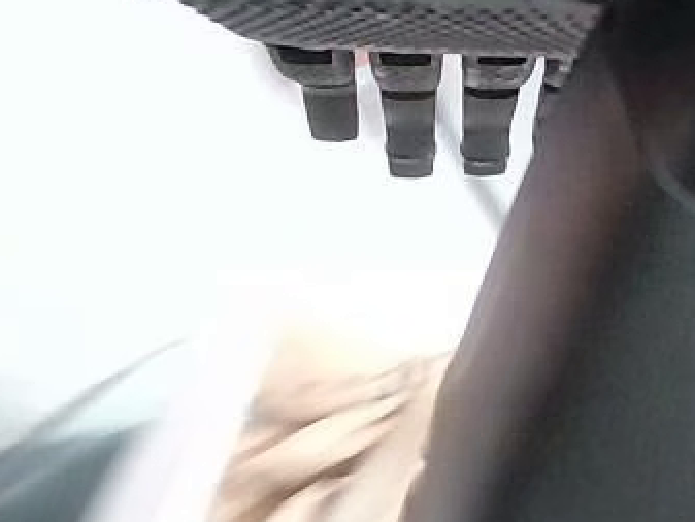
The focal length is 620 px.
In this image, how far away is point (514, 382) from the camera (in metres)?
0.07

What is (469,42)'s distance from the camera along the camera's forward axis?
0.08 m

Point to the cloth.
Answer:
[308, 457]

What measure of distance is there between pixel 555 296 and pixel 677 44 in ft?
0.09

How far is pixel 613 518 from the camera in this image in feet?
0.21

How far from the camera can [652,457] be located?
61mm

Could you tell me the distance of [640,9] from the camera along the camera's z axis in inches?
2.09

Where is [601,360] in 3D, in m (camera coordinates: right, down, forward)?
(0.025, 0.010, 0.060)

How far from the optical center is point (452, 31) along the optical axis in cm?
7.6

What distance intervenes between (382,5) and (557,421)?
0.163 feet

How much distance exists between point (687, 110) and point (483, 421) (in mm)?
41

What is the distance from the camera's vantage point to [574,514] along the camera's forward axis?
6.6 centimetres

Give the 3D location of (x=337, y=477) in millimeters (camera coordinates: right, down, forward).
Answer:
(-3, 92, 280)

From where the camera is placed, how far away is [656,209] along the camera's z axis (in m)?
0.05
